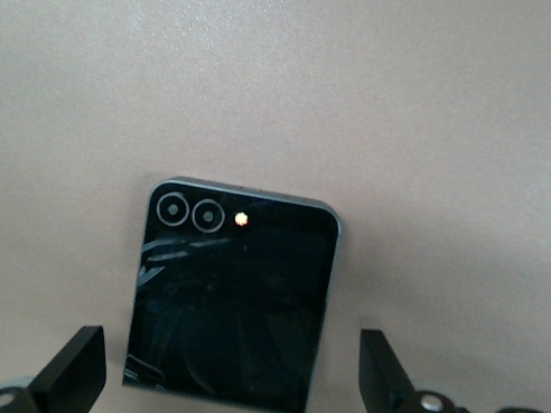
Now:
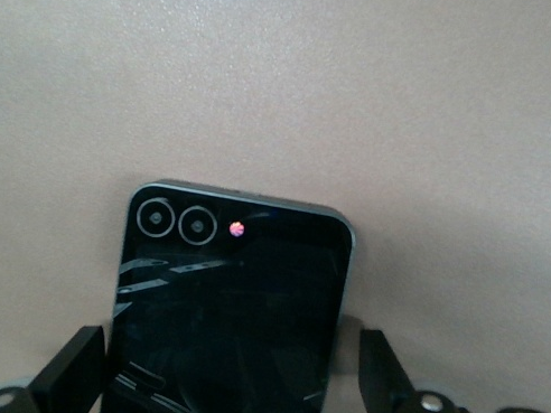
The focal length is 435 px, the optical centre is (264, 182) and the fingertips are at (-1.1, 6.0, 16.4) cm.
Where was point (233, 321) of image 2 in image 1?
[238, 297]
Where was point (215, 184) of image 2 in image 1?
[222, 181]
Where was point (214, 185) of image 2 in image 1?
[221, 181]
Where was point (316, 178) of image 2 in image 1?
[308, 176]
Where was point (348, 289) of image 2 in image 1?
[335, 270]
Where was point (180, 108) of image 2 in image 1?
[192, 115]
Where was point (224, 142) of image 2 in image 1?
[230, 145]
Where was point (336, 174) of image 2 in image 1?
[326, 172]
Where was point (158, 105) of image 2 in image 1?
[173, 113]
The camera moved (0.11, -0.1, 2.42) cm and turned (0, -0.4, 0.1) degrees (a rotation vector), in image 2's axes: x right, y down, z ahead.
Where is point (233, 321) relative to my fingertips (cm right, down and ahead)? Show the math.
Match in image 1: (238, 297)
Lens distortion: small
With the camera's turn undone = (238, 297) rotated by (0, 0.4, -0.1) degrees = (241, 297)
Disparity in y = 297 - 321 = -24 px
Pixels from centre = 297 - 182 = 115 px
Depth = (focal length * move down - pixels from centre * move ahead) / disparity = (435 * (-0.1) - 115 * 2.42) / (-24) = (-43.5 - 278.3) / (-24) = -321.8 / (-24) = 13.4 cm
Right of the camera = (x - centre x) * depth / focal length = (233 - 264) * 13.4 / 435 = -1.0 cm
Down from the camera = (y - centre y) * depth / focal length = (321 - 182) * 13.4 / 435 = 4.3 cm
Offset = (right, down, depth) - fingertips = (-1.0, 4.3, 13.4) - (-1.1, 6.0, 16.4) = (0.1, -1.7, -3.0) cm
Would the fingertips close on that exact spot? no
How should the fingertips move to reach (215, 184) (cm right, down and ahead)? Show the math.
Match in image 1: (222, 181)
Lens distortion: small
With the camera's turn undone = (222, 181) rotated by (0, 0.4, -0.1) degrees = (225, 181)
Disparity in x = 225 - 215 = 10 px
Pixels from centre = 225 - 264 = -39 px
Depth = (focal length * move right - pixels from centre * move ahead) / disparity = (435 * 0.11 - (-39) * 2.42) / 10 = (47.85 - (-94.38)) / 10 = 142.23 / 10 = 14.2 cm
Right of the camera = (x - centre x) * depth / focal length = (215 - 264) * 14.2 / 435 = -1.6 cm
Down from the camera = (y - centre y) * depth / focal length = (184 - 182) * 14.2 / 435 = 0.1 cm
Offset = (right, down, depth) - fingertips = (-1.6, 0.1, 14.2) - (-1.1, 6.0, 16.4) = (-0.5, -5.9, -2.2) cm
Would the fingertips close on that exact spot? no
